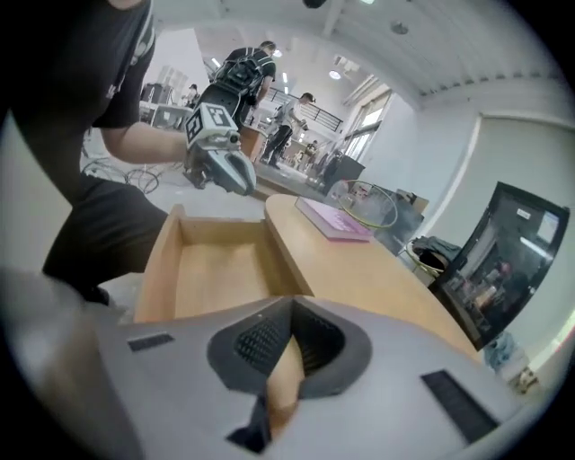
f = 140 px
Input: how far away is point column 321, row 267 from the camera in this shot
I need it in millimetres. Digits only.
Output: 191
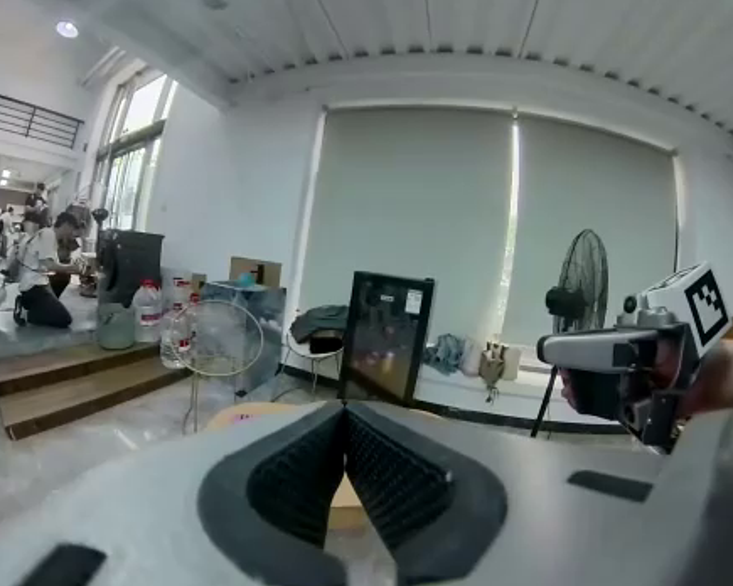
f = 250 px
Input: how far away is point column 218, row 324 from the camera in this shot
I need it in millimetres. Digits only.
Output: 1722
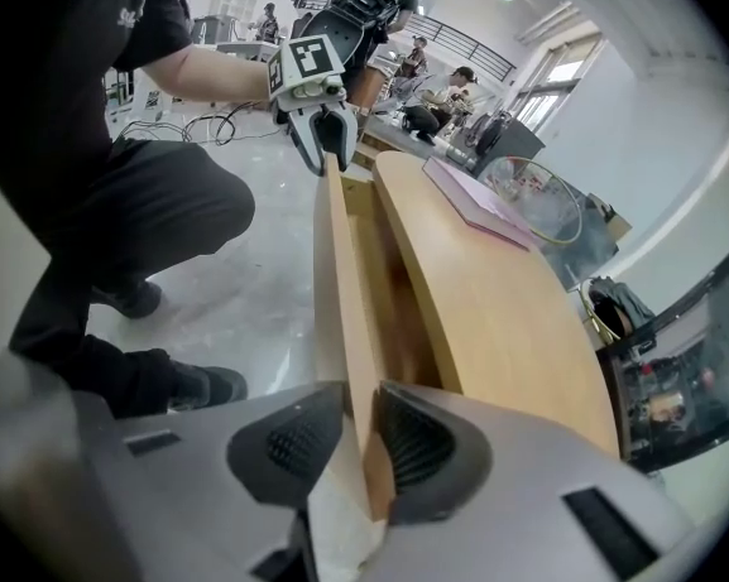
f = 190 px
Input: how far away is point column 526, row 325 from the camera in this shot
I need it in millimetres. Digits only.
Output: 164
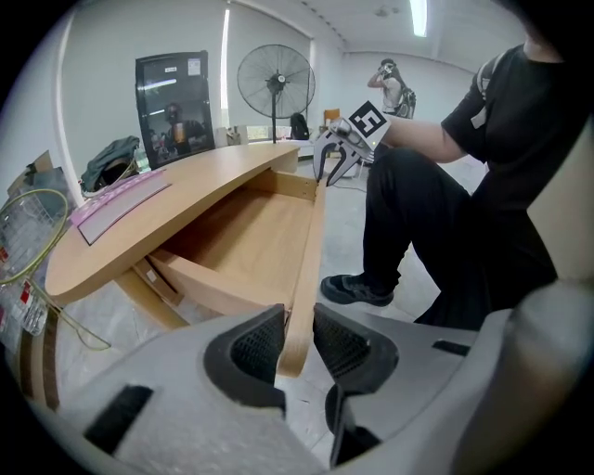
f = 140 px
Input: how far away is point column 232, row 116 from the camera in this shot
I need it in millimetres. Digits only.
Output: 1380
